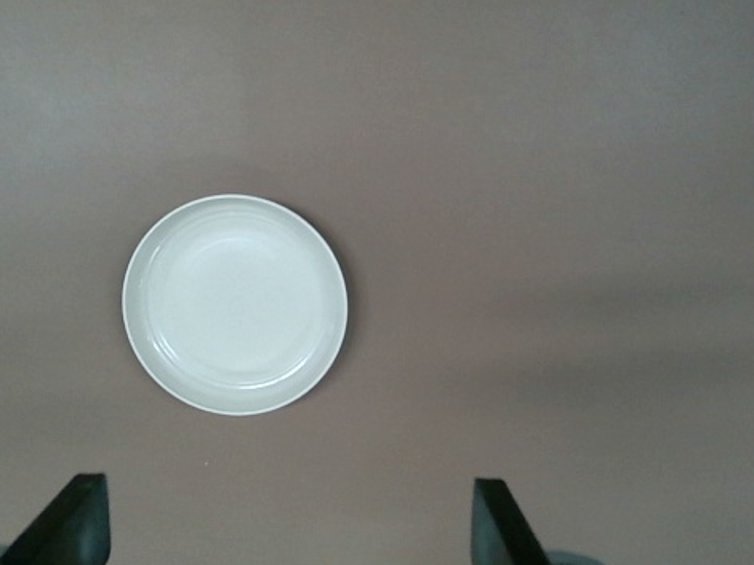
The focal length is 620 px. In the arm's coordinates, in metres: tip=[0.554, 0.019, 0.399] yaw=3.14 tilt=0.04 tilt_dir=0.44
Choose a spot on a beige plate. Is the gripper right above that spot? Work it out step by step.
Beige plate: pixel (236, 301)
Where the gripper would land: (334, 277)
Offset right in the image ≈ -0.090 m
Offset up in the image ≈ -0.024 m
Image right, in the arm's axes = (cos(yaw), sin(yaw)) = (cos(3.14), sin(3.14)) = (-1.000, 0.002)
Image up, in the arm's axes = (-sin(yaw), cos(yaw)) = (-0.002, -1.000)
Move = offset right · image right + offset up · image up = -0.090 · (-1.000, 0.002) + (-0.024) · (-0.002, -1.000) = (0.090, 0.024) m
New position = tip + move = (0.554, 0.019) + (0.090, 0.024) = (0.644, 0.043) m
Distance to move = √(0.090² + 0.024²) = 0.093 m
Lined up (within 0.02 m)? 0.093 ≥ 0.02, so no
